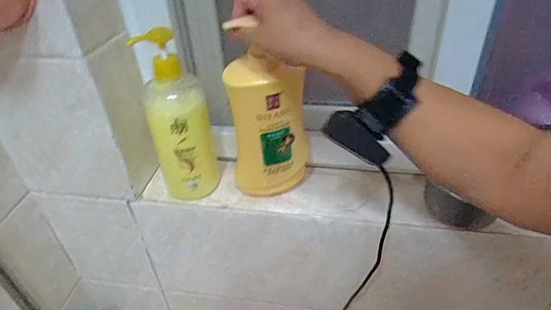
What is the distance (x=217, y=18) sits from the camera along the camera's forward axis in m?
0.56

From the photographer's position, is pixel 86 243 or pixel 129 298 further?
pixel 129 298

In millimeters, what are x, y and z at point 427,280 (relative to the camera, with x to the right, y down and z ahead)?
(231, 191, 584)

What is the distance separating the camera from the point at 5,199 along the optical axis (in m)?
0.57

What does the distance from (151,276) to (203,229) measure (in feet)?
0.58

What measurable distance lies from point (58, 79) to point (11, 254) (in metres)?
0.29

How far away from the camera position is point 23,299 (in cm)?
57.0

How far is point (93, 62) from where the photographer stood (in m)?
0.47

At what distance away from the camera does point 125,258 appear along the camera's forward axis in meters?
0.67

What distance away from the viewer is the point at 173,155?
20.59 inches

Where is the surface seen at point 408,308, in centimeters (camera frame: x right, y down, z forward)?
(21.7, 25.0, 62.6)

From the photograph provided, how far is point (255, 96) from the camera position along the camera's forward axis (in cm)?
43.8

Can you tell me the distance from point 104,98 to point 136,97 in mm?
66

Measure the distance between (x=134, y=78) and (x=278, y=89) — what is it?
0.24 meters

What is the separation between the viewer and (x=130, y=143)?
55.1cm

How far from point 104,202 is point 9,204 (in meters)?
0.14

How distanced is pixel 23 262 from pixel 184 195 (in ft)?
0.91

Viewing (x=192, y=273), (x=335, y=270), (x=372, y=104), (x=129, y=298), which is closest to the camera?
(x=372, y=104)

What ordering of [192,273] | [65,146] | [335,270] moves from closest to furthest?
[65,146], [335,270], [192,273]

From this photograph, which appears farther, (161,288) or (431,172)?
(161,288)

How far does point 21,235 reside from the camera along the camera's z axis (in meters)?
0.60

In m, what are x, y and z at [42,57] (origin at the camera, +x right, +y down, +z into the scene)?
(-0.279, -0.117, 0.460)

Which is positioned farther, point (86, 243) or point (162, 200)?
point (86, 243)
